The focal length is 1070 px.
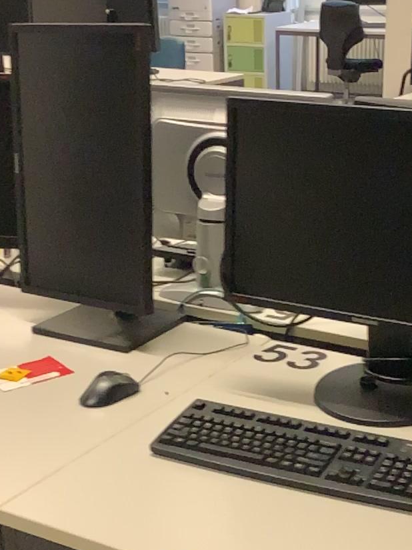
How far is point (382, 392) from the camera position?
187 cm

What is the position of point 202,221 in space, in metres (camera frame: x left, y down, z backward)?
(0.01, -0.12, -2.51)

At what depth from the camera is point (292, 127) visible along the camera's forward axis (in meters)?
1.79

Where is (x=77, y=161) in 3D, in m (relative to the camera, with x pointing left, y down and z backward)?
(0.26, -0.23, -2.18)

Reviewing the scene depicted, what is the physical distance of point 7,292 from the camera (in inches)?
97.0

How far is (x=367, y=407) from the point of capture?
1.82m

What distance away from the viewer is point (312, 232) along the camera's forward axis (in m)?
1.81

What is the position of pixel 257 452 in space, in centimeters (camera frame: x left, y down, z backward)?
(-8, 28, -166)

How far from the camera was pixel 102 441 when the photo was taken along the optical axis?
1.76 m

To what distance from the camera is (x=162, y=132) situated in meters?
2.46

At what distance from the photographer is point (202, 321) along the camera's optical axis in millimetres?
2282

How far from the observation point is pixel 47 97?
2.18 metres
